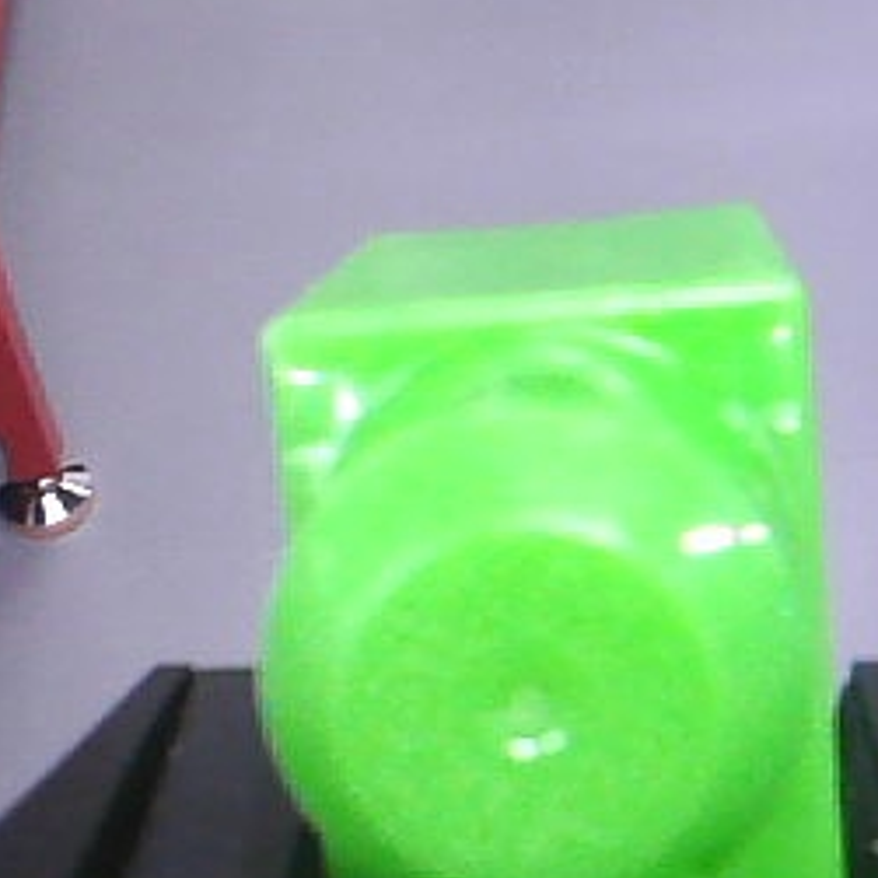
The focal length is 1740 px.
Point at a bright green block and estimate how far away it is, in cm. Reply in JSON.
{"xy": [547, 652], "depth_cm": 9.0}
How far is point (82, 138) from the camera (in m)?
1.863
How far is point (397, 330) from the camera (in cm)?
10.7
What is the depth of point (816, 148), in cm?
184.3
